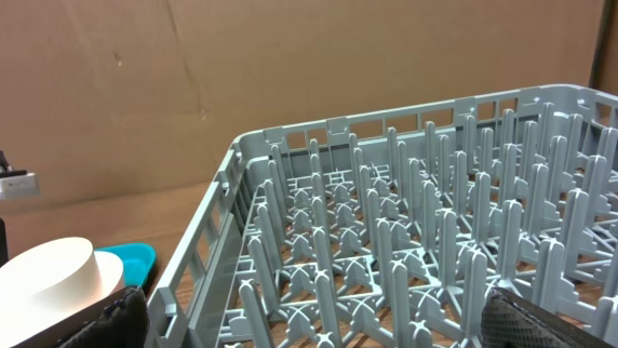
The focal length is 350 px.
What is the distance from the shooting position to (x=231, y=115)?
58.7 cm

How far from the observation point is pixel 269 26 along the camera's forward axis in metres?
0.530

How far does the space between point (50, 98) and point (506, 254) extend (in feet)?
2.200

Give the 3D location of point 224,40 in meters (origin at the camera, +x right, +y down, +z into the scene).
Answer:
(-0.129, -0.203, 0.536)

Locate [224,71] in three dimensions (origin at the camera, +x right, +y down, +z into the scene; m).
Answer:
(-0.134, -0.161, 0.557)

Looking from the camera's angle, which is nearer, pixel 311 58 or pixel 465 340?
pixel 465 340

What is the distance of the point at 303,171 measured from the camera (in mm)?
542

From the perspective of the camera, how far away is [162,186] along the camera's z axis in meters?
0.641

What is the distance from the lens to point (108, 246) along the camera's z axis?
0.491 m

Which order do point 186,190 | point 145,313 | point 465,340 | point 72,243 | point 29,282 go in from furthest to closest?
point 186,190
point 72,243
point 29,282
point 465,340
point 145,313

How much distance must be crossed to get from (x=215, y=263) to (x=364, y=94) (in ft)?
1.239

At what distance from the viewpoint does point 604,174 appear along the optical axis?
0.391m

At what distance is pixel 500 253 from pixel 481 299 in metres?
0.078

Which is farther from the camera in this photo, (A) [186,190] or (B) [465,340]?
(A) [186,190]

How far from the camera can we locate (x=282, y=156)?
1.753 feet

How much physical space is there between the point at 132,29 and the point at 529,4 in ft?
1.975

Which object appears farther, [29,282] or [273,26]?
[273,26]

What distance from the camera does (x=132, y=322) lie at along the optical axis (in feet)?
0.290

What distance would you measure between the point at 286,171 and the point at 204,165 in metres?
0.174

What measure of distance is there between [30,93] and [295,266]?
0.521m

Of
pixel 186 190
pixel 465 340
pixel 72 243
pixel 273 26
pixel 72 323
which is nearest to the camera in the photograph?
pixel 72 323

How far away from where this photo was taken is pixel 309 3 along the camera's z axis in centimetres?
51.8

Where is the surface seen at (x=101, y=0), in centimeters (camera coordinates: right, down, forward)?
(-29.8, -24.9, 50.4)
